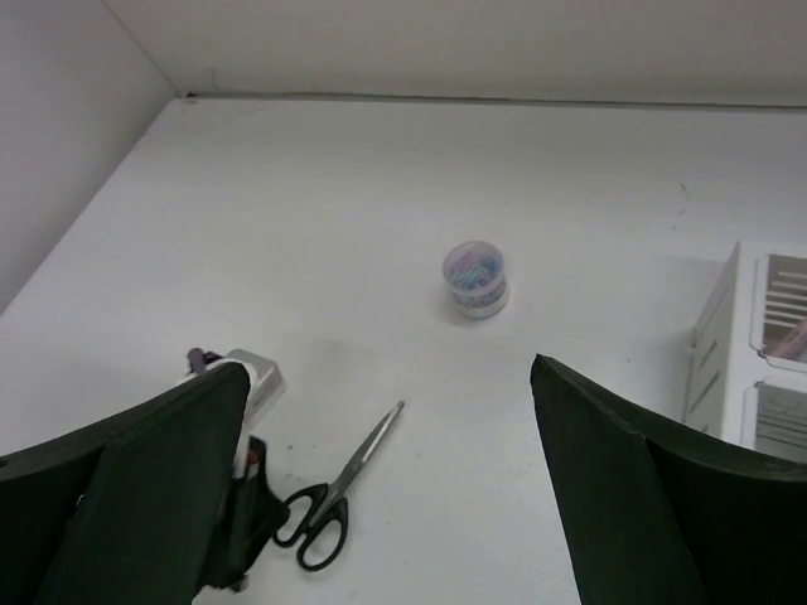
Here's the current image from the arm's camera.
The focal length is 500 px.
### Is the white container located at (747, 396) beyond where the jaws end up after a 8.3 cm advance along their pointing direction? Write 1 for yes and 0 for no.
0

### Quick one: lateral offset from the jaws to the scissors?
6.0 cm to the left

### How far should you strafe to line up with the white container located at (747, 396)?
19.8 cm to the right

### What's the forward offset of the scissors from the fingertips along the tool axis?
6.4 cm

